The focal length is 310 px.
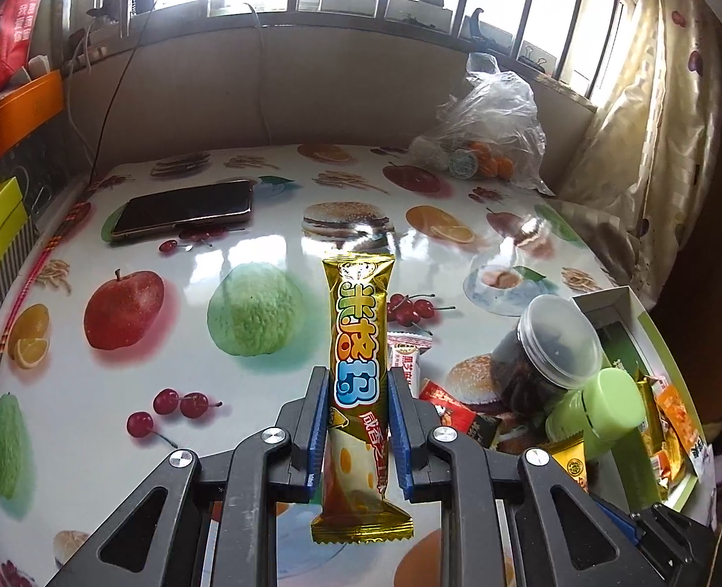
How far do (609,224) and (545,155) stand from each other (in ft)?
0.728

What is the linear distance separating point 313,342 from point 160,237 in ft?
0.637

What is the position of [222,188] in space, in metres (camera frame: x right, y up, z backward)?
(-0.155, 0.120, -0.306)

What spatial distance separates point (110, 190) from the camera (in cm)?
30.1

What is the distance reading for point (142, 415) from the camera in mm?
148

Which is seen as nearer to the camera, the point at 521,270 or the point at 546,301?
the point at 546,301

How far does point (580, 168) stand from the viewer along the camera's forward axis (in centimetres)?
56.2

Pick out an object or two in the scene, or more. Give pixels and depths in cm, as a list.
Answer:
- long gold snack bar (357, 323): 12.2 cm
- plastic bag (486, 129): 37.4 cm
- fruit-print table (158, 353): 17.9 cm
- phone (182, 211): 27.2 cm

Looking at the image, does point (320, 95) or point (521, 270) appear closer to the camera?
point (521, 270)

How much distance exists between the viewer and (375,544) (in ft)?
0.410

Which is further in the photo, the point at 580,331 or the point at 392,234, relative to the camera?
the point at 392,234

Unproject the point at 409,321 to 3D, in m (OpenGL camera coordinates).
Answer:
(0.037, -0.021, -0.233)

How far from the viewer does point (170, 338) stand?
0.617ft

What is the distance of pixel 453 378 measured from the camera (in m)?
0.205

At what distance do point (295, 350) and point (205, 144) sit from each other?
0.401 meters

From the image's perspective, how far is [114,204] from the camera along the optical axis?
0.282 metres

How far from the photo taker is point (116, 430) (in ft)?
0.442

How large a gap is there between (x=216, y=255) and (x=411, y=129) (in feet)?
1.337
